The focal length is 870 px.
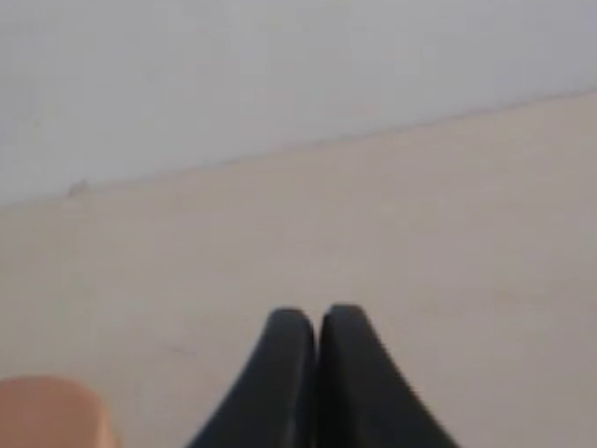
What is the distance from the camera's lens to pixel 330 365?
10.0 cm

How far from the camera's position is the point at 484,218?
1.852 feet

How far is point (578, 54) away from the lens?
674 mm

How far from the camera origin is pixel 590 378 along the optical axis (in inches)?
16.60

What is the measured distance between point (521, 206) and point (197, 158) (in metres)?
0.28

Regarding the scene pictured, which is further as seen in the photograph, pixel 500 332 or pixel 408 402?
pixel 500 332

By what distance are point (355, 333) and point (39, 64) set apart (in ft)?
2.02

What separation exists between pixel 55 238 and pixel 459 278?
32.2cm

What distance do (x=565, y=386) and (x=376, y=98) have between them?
0.33 meters

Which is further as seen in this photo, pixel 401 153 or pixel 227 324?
pixel 401 153

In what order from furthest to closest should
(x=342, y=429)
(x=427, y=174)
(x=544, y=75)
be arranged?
(x=544, y=75) → (x=427, y=174) → (x=342, y=429)

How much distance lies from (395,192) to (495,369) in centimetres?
20.7

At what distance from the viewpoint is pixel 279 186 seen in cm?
66.8

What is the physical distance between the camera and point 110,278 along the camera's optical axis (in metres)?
0.60

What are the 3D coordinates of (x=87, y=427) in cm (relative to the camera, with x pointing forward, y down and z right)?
(43.5, 9.6, -10.0)

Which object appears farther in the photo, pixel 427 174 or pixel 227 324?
pixel 427 174

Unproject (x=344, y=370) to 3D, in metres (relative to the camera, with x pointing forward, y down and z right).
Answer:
(0.098, 0.016, 0.005)

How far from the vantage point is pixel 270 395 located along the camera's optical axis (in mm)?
93

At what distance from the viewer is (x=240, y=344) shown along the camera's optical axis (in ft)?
1.65

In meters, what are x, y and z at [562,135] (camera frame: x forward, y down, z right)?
(0.643, -0.066, 0.197)

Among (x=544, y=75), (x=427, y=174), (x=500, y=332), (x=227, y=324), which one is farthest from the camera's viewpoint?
(x=544, y=75)

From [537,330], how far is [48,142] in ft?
1.41

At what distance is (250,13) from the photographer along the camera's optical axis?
65.2 cm
